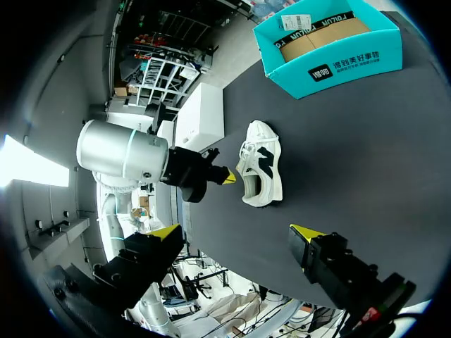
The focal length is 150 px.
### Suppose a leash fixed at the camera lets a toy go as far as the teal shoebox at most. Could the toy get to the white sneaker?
no

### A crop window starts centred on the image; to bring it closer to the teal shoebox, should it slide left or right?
right

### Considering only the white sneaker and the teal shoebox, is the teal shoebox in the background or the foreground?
the foreground

